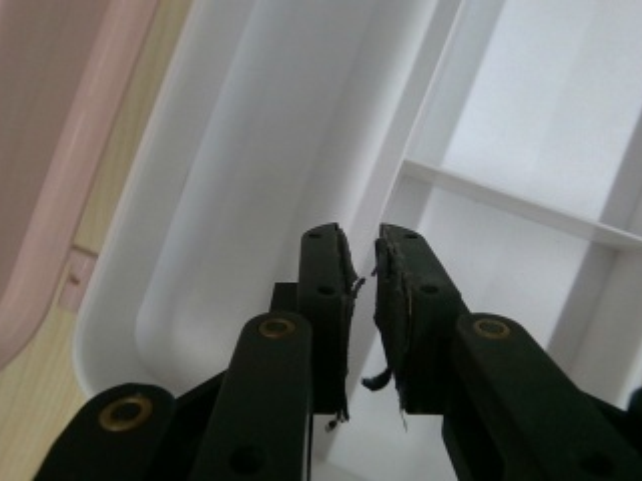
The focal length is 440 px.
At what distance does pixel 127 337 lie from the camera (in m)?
0.160

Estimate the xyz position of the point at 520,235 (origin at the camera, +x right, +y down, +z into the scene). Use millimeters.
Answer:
(66, -2, 144)

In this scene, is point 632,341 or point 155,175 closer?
point 632,341

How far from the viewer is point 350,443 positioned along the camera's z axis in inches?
5.94

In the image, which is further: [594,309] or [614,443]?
[594,309]

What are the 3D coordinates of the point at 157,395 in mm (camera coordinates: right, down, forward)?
(-23, 22, 62)

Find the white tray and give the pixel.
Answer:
[229,201]

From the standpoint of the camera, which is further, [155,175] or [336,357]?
[155,175]

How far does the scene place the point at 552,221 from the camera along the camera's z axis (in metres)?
0.136

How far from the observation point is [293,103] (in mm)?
162

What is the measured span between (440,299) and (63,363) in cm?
29.1

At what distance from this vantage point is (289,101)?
0.162m

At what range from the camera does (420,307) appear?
0.078m

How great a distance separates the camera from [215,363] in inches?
6.37

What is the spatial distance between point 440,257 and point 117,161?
220 millimetres

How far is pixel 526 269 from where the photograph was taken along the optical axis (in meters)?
0.143

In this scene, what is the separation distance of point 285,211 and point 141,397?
10.5 centimetres

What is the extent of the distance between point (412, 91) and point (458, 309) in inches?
3.90
